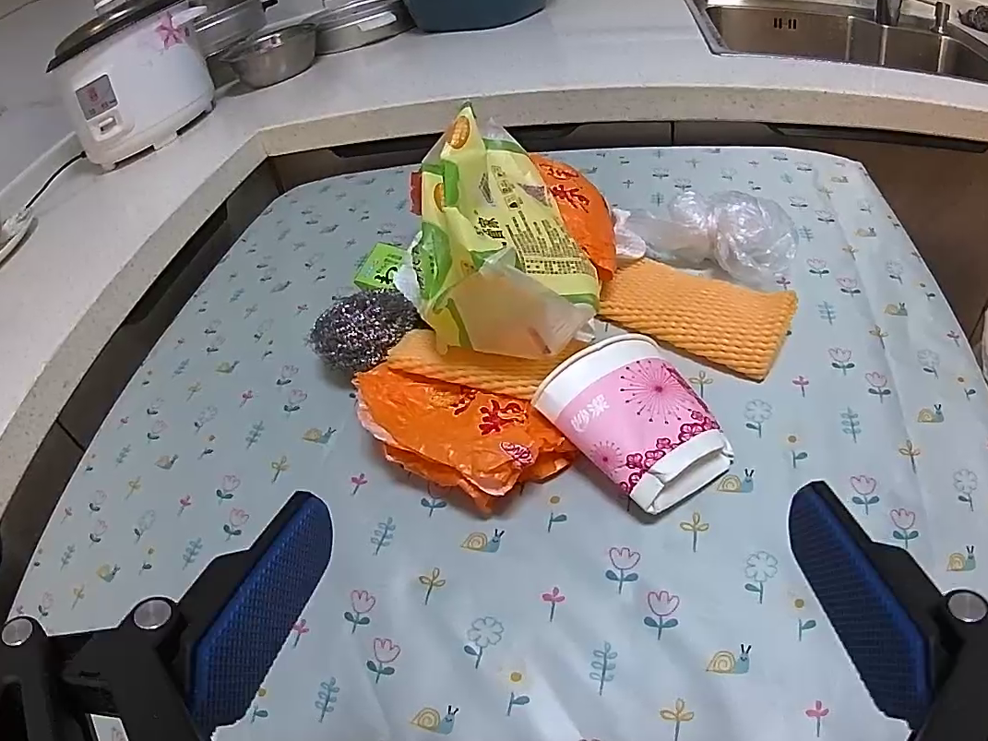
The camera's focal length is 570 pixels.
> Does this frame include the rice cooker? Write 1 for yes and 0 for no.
1
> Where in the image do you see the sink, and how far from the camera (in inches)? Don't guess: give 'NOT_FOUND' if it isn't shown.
(858, 35), 33.7 in
